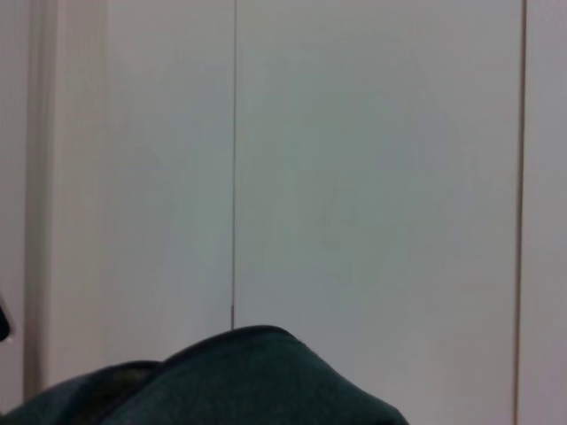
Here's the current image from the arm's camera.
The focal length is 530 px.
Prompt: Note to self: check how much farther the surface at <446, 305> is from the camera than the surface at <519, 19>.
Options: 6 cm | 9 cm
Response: 6 cm

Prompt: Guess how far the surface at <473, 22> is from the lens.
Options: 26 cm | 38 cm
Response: 38 cm

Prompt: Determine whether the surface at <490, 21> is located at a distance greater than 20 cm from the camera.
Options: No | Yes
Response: Yes

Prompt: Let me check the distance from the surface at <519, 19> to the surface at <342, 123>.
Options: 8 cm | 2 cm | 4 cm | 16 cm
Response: 16 cm

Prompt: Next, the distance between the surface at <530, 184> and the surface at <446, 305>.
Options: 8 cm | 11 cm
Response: 11 cm

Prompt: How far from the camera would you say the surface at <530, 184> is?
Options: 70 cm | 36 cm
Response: 36 cm

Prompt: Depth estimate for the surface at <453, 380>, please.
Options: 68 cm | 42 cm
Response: 42 cm

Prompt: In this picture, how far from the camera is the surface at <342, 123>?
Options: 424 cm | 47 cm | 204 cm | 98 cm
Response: 47 cm

